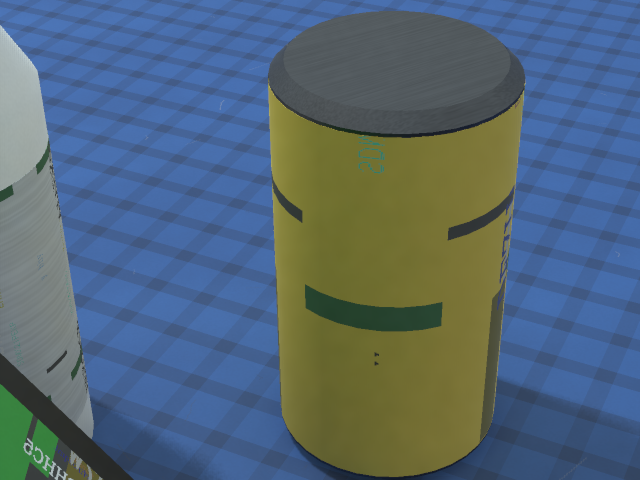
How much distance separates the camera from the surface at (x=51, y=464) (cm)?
27.9
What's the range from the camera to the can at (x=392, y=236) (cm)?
29.8
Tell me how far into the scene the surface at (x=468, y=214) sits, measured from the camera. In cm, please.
30.0
